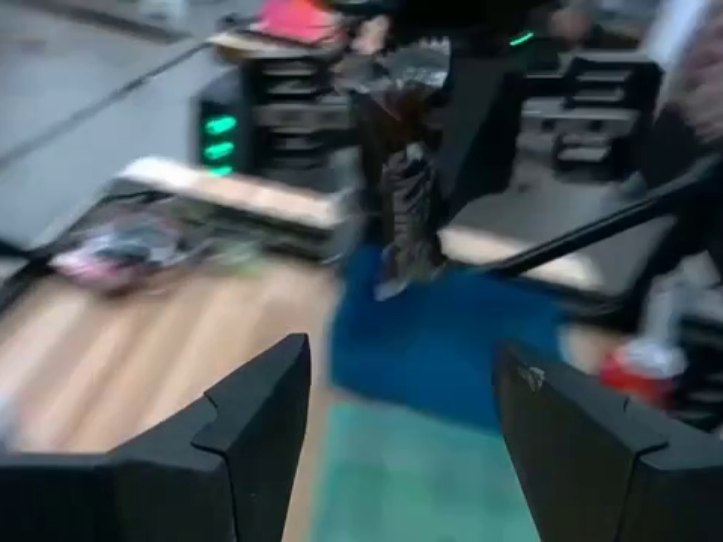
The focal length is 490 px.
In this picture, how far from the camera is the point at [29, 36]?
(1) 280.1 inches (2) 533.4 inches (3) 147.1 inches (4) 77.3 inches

(3) 147.1 inches

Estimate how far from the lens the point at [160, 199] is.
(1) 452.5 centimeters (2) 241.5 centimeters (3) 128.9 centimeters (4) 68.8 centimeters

(4) 68.8 centimeters

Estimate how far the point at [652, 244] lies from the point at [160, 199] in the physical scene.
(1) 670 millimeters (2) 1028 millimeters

(1) 670 millimeters

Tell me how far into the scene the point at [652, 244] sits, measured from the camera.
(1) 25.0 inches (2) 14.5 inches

(1) 25.0 inches

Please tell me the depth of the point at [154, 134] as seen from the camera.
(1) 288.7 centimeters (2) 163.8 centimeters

(1) 288.7 centimeters

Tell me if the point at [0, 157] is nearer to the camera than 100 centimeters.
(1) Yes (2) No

(2) No

